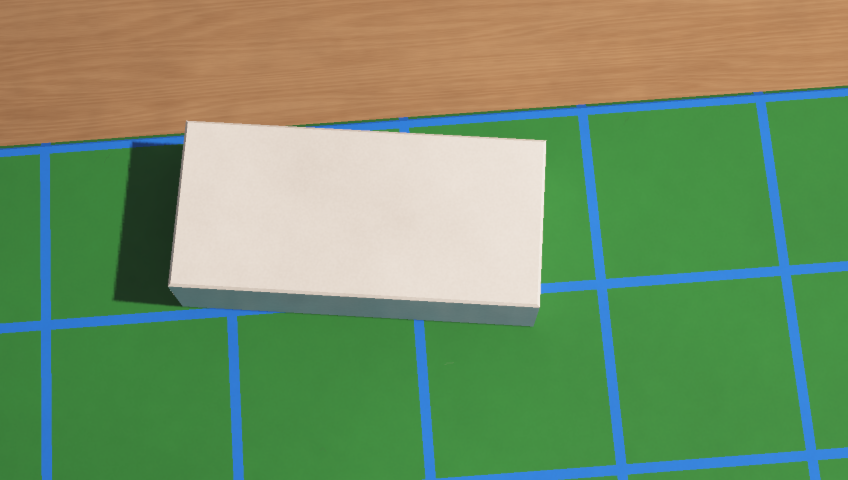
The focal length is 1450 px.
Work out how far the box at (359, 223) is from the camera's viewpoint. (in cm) 42.4 cm
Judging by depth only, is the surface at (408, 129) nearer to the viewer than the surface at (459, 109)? Yes
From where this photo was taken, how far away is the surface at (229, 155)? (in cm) 42.9 cm
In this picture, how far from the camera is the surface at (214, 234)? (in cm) 42.3 cm
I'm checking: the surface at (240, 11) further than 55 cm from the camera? Yes
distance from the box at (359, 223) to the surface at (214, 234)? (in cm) 4.2 cm
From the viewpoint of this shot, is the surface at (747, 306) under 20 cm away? No
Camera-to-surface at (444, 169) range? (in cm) 42.8 cm
